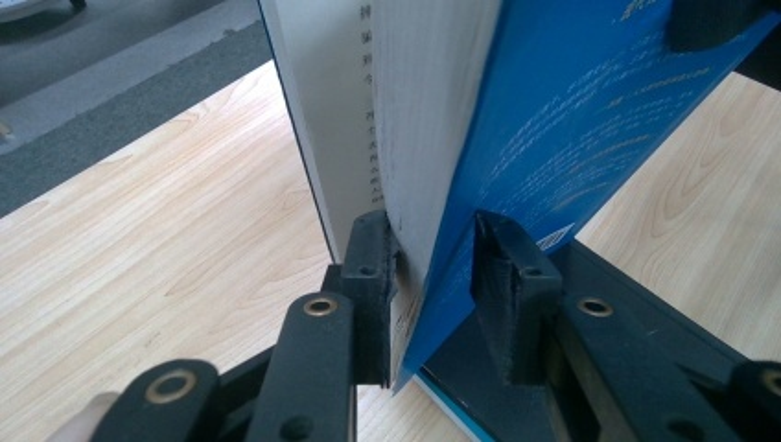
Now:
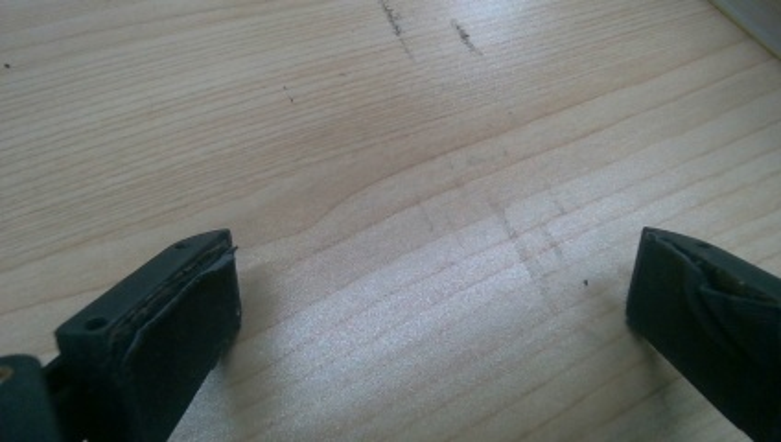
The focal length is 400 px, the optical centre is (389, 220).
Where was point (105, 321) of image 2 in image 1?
on the gripper
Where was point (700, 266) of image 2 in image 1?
on the gripper
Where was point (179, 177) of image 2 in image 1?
out of view
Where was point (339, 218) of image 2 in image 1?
out of view
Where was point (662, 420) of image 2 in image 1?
out of view
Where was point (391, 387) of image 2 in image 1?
out of view
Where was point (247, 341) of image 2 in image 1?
out of view
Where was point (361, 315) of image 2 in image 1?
out of view
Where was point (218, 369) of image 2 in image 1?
out of view
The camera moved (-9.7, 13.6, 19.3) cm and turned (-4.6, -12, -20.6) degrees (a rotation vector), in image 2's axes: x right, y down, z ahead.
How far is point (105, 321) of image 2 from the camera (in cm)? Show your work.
In image 1: it moves with the camera, so can't triangulate
Depth by eye ~ 5.4 cm
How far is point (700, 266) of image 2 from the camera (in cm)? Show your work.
In image 1: it moves with the camera, so can't triangulate
Depth by eye ~ 7.0 cm
